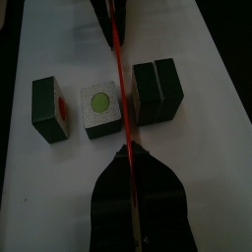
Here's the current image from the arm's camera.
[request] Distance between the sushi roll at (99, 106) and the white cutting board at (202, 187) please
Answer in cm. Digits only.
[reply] 11.0
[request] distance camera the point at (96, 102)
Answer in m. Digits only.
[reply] 0.142
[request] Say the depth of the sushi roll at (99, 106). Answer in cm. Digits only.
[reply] 14.0
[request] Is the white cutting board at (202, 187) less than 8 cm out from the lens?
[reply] No
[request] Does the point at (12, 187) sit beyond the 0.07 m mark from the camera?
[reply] Yes
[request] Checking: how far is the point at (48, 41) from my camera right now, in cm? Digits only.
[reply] 20.3
